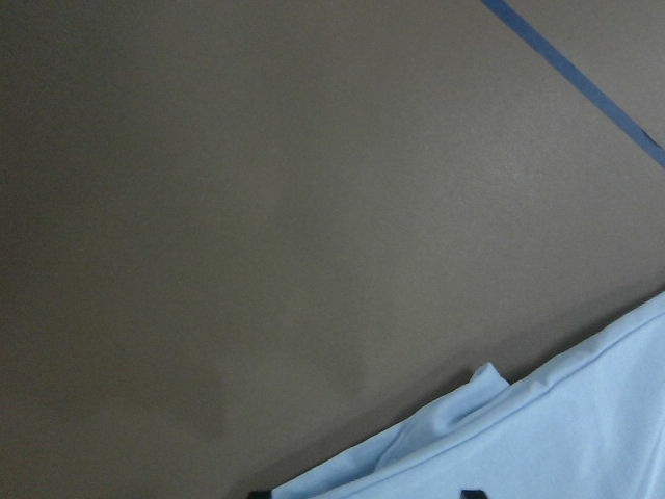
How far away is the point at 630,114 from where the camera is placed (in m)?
0.267

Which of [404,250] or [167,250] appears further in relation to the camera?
[404,250]

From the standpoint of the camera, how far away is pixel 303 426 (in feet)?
0.645

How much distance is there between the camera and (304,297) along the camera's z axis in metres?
0.202

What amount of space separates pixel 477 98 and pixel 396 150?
0.175 ft

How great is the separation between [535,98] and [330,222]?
130 mm

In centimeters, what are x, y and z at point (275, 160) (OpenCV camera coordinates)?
(-2.4, -3.9, 20.4)

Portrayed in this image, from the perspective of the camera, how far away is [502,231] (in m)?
0.234

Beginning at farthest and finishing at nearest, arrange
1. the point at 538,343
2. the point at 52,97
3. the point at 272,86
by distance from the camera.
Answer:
the point at 538,343 → the point at 272,86 → the point at 52,97

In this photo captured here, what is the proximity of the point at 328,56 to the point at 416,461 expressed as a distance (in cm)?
17.9

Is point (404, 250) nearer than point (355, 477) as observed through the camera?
No

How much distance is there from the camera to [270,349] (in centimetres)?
19.6

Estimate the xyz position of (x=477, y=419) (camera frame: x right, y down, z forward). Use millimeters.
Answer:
(64, 74, 215)

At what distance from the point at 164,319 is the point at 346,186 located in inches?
3.67

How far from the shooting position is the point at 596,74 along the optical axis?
26.2cm

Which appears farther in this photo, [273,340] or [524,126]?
[524,126]

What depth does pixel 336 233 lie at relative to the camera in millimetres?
209

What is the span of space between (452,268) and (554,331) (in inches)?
2.49

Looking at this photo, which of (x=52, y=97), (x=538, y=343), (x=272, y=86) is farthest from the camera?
(x=538, y=343)

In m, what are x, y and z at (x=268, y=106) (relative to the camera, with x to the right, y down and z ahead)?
(-0.027, -0.062, 0.205)

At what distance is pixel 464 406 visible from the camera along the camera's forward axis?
0.213m

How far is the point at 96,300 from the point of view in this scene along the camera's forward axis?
0.179 metres

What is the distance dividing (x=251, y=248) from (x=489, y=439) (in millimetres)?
136
